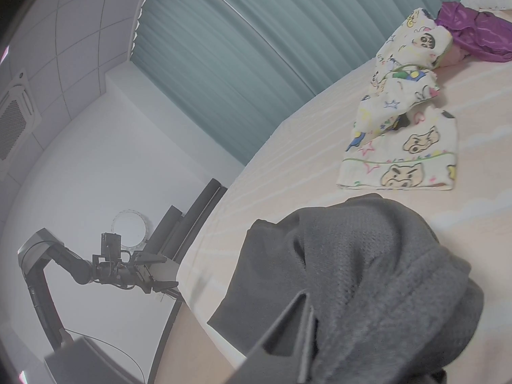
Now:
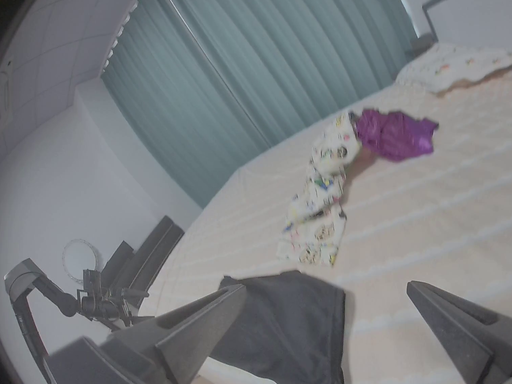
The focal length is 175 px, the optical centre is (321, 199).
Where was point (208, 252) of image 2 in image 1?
[248, 200]
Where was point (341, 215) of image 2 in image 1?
[447, 115]
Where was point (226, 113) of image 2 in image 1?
[266, 66]
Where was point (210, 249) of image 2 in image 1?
[250, 196]
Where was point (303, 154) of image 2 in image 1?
[360, 84]
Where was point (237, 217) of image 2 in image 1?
[282, 158]
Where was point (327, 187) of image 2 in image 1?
[417, 78]
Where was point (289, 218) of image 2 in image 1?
[359, 125]
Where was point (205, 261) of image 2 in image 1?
[243, 210]
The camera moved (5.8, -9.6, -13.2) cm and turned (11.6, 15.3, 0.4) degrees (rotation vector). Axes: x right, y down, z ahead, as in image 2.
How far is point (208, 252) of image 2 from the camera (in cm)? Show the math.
Match in image 1: (248, 200)
Lens distortion: too large to triangulate
Depth ≈ 57.8 cm
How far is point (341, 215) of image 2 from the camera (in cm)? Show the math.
Match in image 1: (447, 115)
Lens distortion: too large to triangulate
Depth ≈ 35.9 cm
